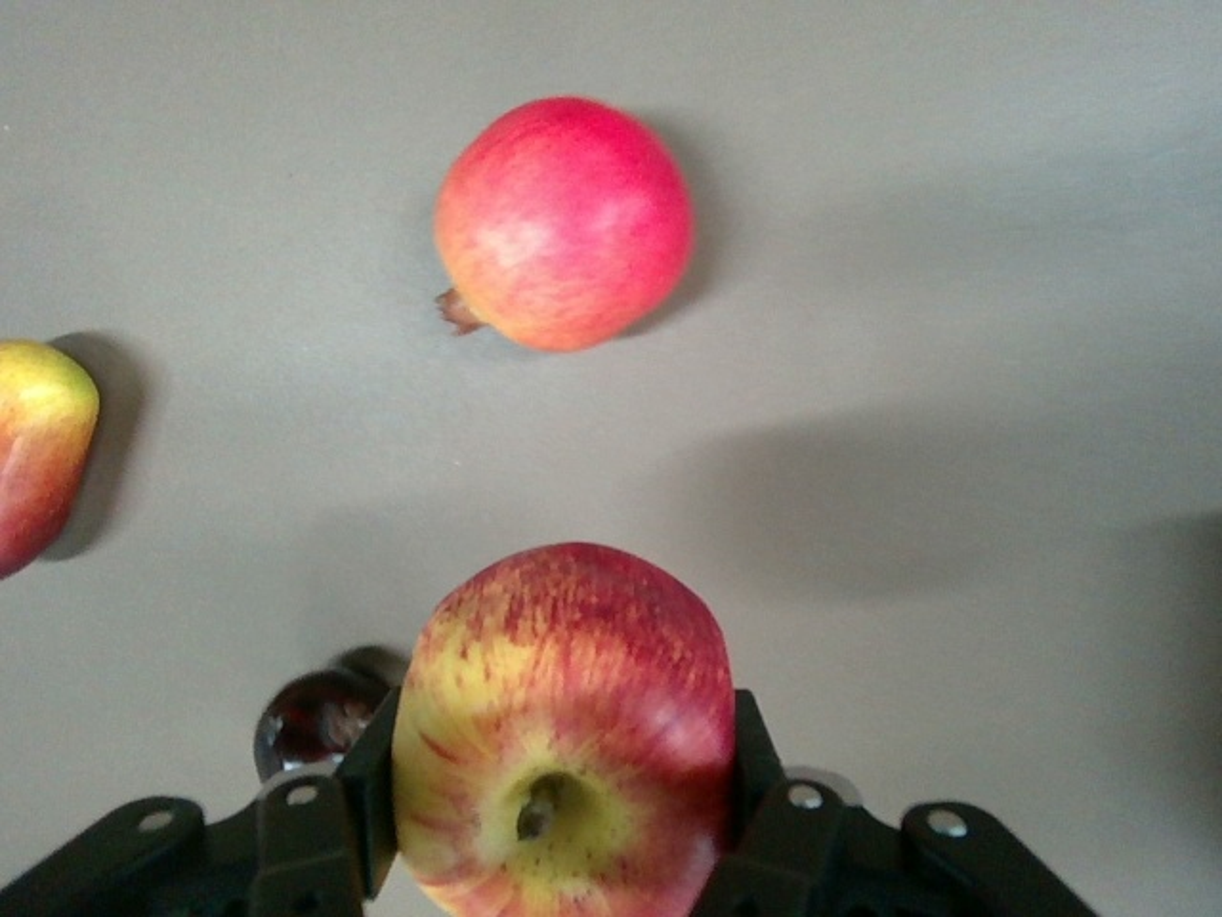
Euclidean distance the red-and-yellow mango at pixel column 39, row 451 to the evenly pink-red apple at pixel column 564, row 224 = 23.8 cm
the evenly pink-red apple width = 7.7 cm
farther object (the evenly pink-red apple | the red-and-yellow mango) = the red-and-yellow mango
